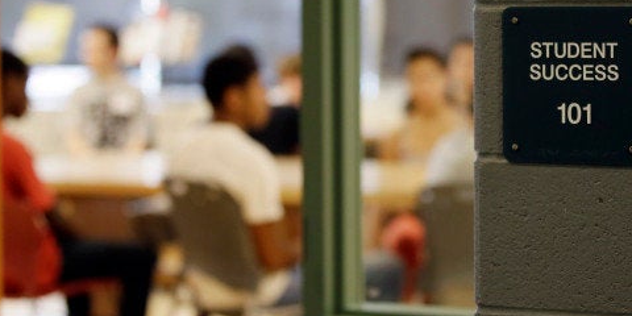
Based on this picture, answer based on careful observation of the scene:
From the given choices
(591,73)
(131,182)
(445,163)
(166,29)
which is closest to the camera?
(591,73)

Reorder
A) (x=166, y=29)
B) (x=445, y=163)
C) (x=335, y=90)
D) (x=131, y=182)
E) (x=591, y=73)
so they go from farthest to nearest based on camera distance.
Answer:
1. (x=166, y=29)
2. (x=131, y=182)
3. (x=445, y=163)
4. (x=335, y=90)
5. (x=591, y=73)

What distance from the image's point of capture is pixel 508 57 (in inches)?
81.9

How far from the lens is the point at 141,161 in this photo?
22.9 ft

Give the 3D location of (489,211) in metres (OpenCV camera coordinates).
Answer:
(0.26, 0.08, 2.10)

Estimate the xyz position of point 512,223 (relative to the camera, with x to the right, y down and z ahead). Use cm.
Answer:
(29, 10, 209)

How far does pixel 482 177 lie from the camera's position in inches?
83.0

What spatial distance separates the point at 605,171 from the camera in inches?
80.5

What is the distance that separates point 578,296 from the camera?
2.07 m

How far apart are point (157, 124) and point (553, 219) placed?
6.79m

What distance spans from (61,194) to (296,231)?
50.8 inches

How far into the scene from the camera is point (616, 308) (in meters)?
2.05

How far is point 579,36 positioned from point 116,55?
5891 mm

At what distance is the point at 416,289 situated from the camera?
4.23 m

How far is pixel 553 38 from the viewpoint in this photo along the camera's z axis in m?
2.06

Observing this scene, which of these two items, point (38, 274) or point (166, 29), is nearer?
point (38, 274)

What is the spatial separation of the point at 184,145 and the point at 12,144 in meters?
0.62

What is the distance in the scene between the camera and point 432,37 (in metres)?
7.33

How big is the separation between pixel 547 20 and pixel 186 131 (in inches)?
260

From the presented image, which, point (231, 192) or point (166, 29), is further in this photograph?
point (166, 29)

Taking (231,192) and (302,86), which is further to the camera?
(231,192)

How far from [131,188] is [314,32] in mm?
3100

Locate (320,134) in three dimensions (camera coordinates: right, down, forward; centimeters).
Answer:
(1, -5, 305)
